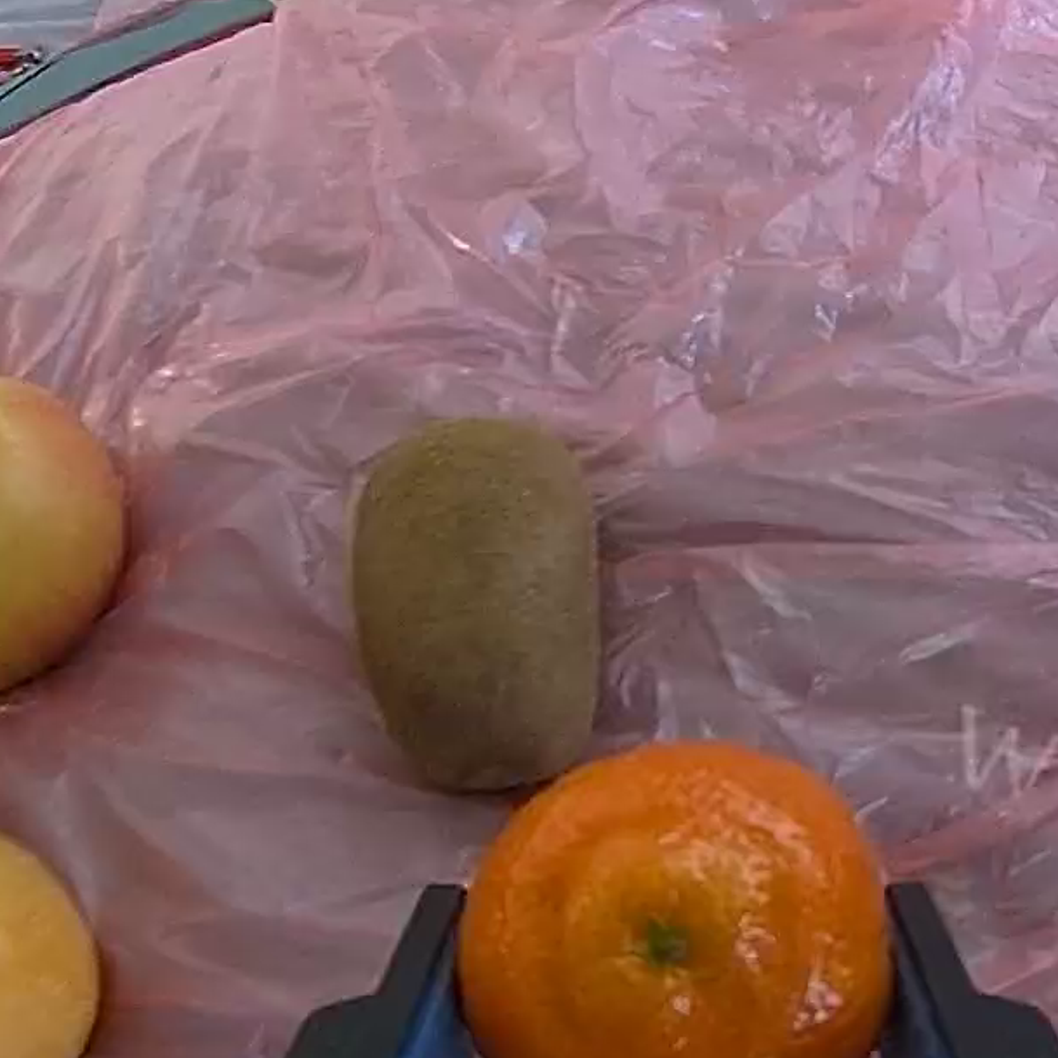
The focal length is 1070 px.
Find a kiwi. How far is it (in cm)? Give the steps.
Location: (476, 522)
Edges: (465, 418), (486, 790)
Size in pixels = sqrt((486 - 465)**2 + (790 - 418)**2) = 373 px
Physical size ~ 6.6 cm
Distance = focal length * physical size / size in pixels = 1070 * 6.6 / 373 = 18.9 cm
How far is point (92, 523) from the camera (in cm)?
19.5
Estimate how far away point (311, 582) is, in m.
0.198
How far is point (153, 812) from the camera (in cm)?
17.4
